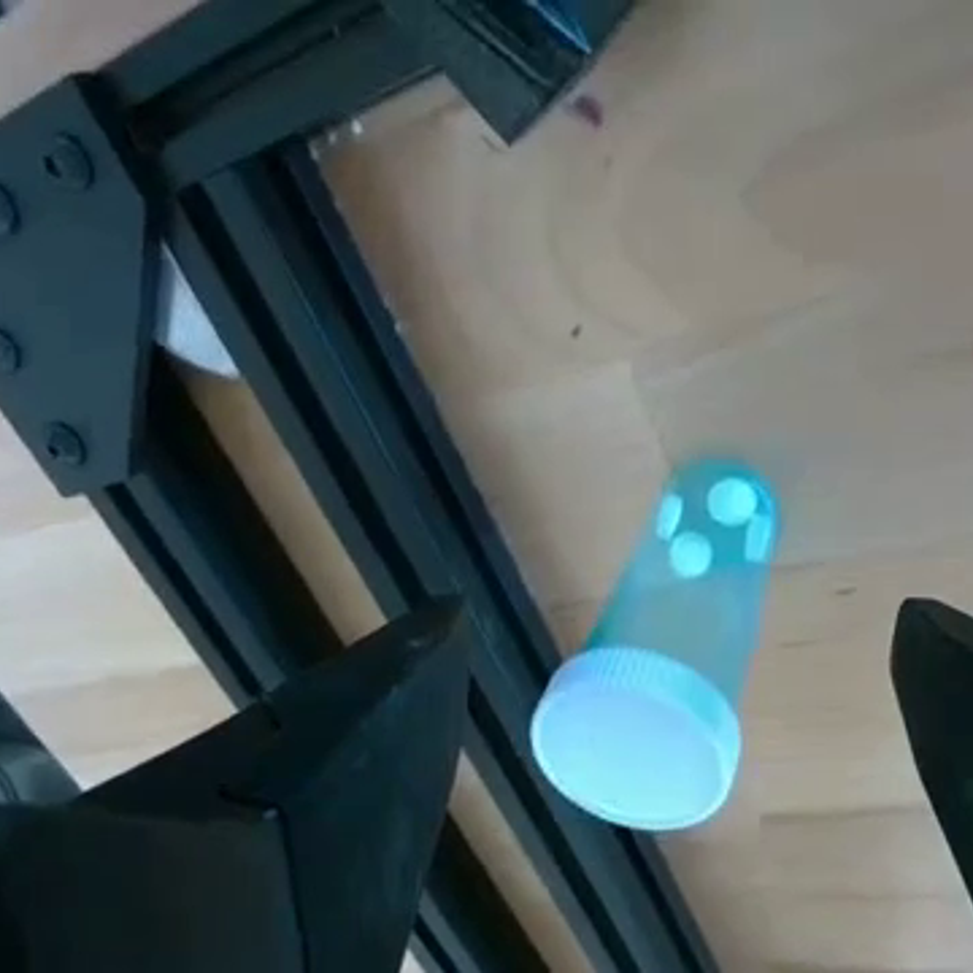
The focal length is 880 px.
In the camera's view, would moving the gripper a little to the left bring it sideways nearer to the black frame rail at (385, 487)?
yes
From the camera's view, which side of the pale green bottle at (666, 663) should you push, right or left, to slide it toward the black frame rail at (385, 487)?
right
